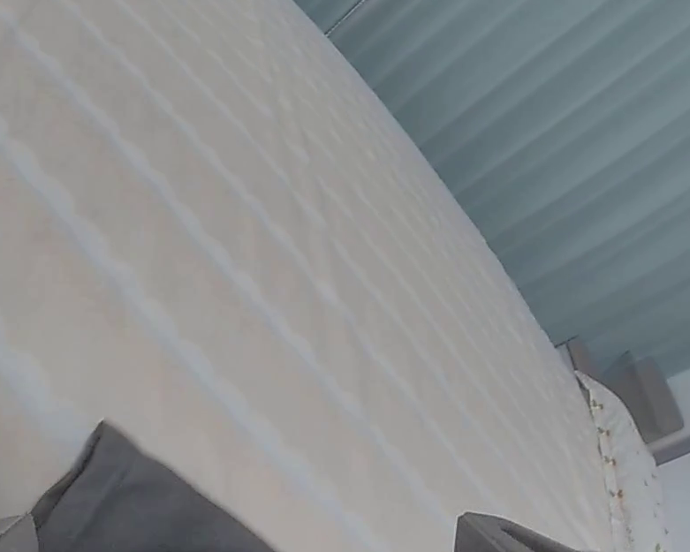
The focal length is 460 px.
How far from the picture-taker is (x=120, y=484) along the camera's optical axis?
0.153 meters

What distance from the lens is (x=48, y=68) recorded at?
0.242 metres

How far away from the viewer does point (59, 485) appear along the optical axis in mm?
137

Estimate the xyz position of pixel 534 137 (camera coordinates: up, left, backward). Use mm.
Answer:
(398, -556, -1306)

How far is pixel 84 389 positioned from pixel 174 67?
31.3cm

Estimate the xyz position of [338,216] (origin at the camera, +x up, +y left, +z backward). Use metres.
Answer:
(0.060, 0.005, -0.473)

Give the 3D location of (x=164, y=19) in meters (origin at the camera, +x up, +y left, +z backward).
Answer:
(0.265, 0.171, -0.409)

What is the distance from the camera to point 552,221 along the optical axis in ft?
4.685

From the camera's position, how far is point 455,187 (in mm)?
1413

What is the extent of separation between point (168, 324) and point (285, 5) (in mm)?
875

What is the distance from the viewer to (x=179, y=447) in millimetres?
193

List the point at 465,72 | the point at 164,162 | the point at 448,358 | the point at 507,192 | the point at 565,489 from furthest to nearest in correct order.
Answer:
the point at 507,192, the point at 465,72, the point at 565,489, the point at 448,358, the point at 164,162

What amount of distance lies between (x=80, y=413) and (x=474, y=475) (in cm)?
38.7

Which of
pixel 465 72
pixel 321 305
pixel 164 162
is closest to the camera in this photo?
pixel 164 162

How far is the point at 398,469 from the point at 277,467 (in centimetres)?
12.7

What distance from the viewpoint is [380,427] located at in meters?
0.338

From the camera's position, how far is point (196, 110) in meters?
0.358

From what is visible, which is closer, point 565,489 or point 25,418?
point 25,418

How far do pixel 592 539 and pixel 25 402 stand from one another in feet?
2.991

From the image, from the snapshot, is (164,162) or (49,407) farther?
(164,162)

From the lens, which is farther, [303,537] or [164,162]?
[164,162]

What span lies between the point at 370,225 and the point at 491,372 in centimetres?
28.1

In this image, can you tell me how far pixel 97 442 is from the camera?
0.156 m
